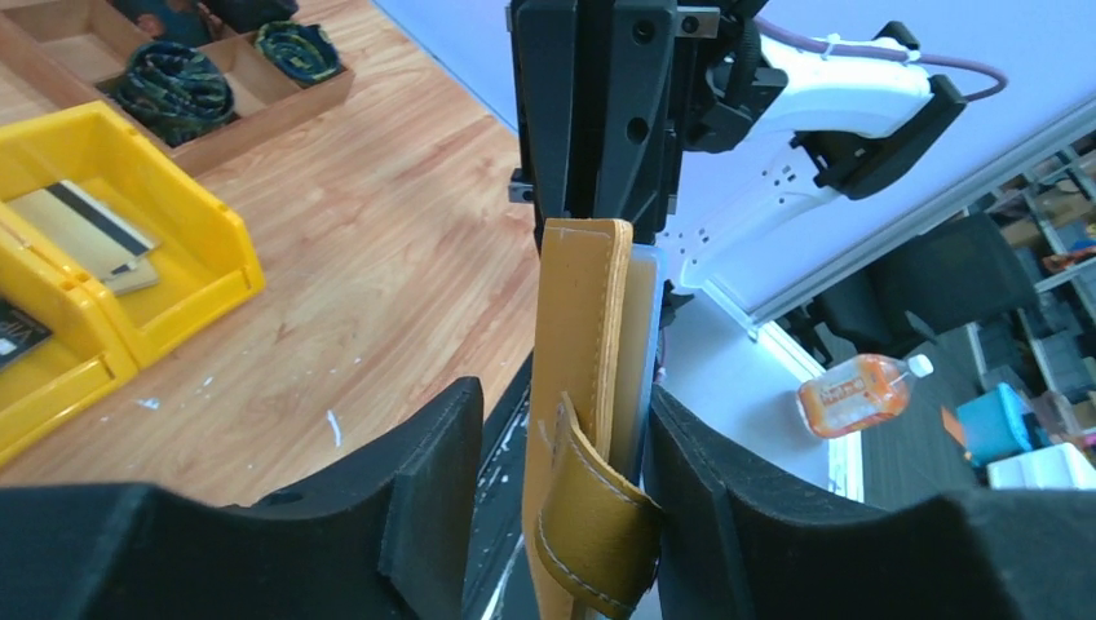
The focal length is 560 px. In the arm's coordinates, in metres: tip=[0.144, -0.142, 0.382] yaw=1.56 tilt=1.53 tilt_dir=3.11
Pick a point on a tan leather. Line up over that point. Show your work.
Tan leather: pixel (587, 513)
Where the gripper would land: (279, 601)
Error right in the image ≈ -0.002 m
Error up in the image ≈ -0.039 m (measured parallel to the ground, though from here the point appears above the landing spot)
Image right, in the arm's axes = (cos(yaw), sin(yaw)) = (cos(1.56), sin(1.56)) = (0.011, 1.000)
Image up, in the arm's axes = (-sin(yaw), cos(yaw)) = (-1.000, 0.011)
Move = error right × image right + error up × image up = -0.002 × (0.011, 1.000) + (-0.039) × (-1.000, 0.011) = (0.039, -0.002) m
Target = tip + move = (0.144, -0.142) + (0.039, -0.002) = (0.183, -0.144) m
Length of the move = √(0.039² + (-0.002)²) = 0.039 m
Already lined up (within 0.02 m)? 0.039 ≥ 0.02, so no
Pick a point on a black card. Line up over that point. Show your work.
Black card: pixel (25, 332)
Where the gripper would land: (279, 601)
Error right in the image ≈ -0.218 m
Error up in the image ≈ 0.142 m
Image right, in the arm's axes = (cos(yaw), sin(yaw)) = (cos(1.56), sin(1.56)) = (0.011, 1.000)
Image up, in the arm's axes = (-sin(yaw), cos(yaw)) = (-1.000, 0.011)
Move = error right × image right + error up × image up = -0.218 × (0.011, 1.000) + 0.142 × (-1.000, 0.011) = (-0.144, -0.216) m
Target = tip + move = (0.144, -0.142) + (-0.144, -0.216) = (0.000, -0.358) m
Length of the move = √((-0.144)² + (-0.216)²) = 0.260 m
Already lined up (within 0.02 m)? 0.260 ≥ 0.02, so no
